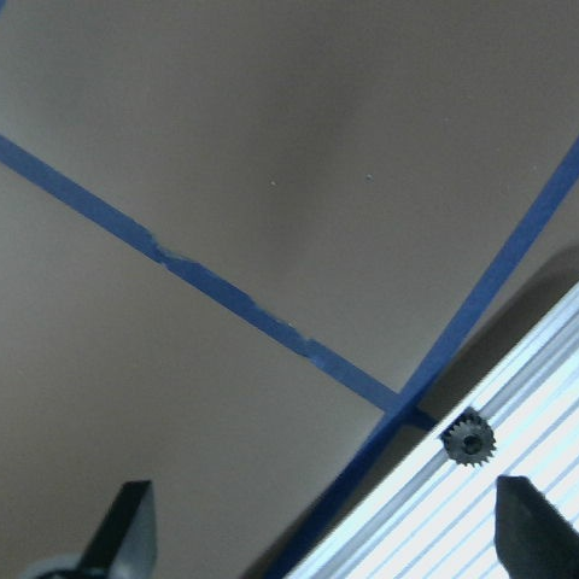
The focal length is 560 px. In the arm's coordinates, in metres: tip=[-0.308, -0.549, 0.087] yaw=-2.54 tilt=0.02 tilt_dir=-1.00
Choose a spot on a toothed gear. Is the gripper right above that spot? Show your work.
Toothed gear: at (468, 439)
Spot straight below the gripper: (307, 400)
Error right in the picture ≈ 0.068 m
Error up in the picture ≈ -0.015 m
Picture right, in the arm's axes = (cos(yaw), sin(yaw)) = (cos(-2.54), sin(-2.54)) = (-0.824, -0.566)
Picture up, in the arm's axes = (-sin(yaw), cos(yaw)) = (0.566, -0.824)
Move = error right * picture right + error up * picture up = 0.068 * (-0.824, -0.566) + (-0.015) * (0.566, -0.824) = (-0.065, -0.026) m
Goal = tip + move = (-0.308, -0.549) + (-0.065, -0.026) = (-0.373, -0.575) m
Distance to move = sqrt((-0.065)^2 + (-0.026)^2) = 0.070 m
Lined up (within 0.02 m)? 0.070 >= 0.02, so no
